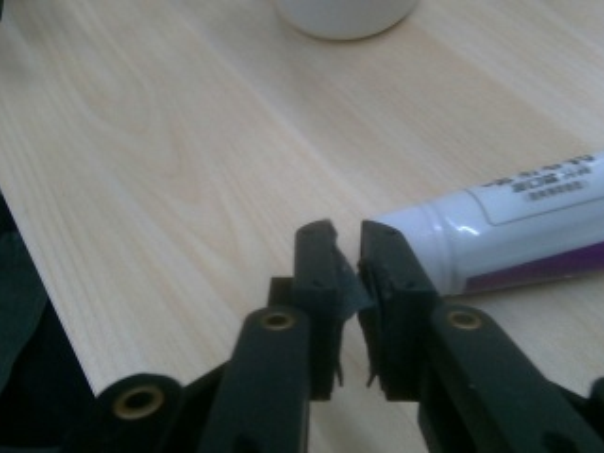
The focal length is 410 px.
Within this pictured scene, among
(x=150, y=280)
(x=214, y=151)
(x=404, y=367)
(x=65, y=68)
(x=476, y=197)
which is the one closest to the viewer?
(x=404, y=367)

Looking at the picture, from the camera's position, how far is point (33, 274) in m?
0.239

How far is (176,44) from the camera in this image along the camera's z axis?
0.201 m

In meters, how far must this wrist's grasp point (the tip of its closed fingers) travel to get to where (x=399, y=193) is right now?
0.051

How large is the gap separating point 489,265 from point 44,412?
0.226m

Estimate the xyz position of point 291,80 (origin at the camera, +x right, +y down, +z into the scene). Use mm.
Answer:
(-4, -65, 182)

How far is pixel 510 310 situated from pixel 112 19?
23.0 centimetres

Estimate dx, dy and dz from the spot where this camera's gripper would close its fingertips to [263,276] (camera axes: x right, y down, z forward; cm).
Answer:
(-2.4, 1.1, 3.2)

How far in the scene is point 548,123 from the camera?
0.157 meters

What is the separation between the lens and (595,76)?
0.165m

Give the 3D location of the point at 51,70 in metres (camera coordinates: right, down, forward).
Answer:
(-0.124, -0.077, 0.203)

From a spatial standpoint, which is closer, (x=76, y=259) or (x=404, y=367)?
(x=404, y=367)

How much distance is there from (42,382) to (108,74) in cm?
16.3

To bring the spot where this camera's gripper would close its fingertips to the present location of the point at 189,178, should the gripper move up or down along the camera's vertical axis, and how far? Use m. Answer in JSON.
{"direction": "up", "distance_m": 0.026}

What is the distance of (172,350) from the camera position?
0.452ft

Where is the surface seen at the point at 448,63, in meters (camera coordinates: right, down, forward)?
(0.063, -0.071, 0.176)

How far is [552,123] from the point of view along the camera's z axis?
157 mm

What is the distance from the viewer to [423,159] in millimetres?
157

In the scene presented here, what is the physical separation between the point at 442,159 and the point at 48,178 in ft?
0.535

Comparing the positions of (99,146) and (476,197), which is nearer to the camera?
(476,197)

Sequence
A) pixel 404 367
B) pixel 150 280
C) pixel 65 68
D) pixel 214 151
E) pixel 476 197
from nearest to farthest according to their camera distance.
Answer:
pixel 404 367
pixel 476 197
pixel 150 280
pixel 214 151
pixel 65 68

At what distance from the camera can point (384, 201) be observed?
0.152 m

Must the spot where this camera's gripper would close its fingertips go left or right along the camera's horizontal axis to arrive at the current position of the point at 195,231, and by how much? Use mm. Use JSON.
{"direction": "left", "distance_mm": 50}

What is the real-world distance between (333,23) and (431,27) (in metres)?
0.047

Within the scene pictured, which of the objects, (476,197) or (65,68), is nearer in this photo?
(476,197)

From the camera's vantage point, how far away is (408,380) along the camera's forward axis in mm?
76
